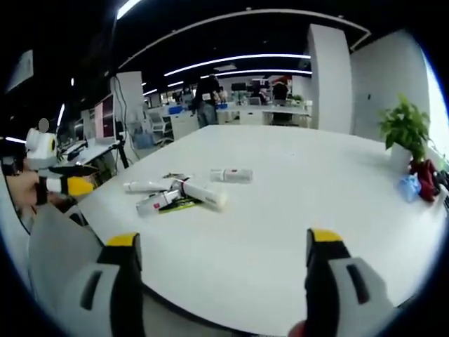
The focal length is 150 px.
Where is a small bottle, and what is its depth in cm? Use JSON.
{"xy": [236, 175], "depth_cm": 41.7}
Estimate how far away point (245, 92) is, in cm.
508.5
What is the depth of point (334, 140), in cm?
70.4
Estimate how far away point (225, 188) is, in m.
0.403
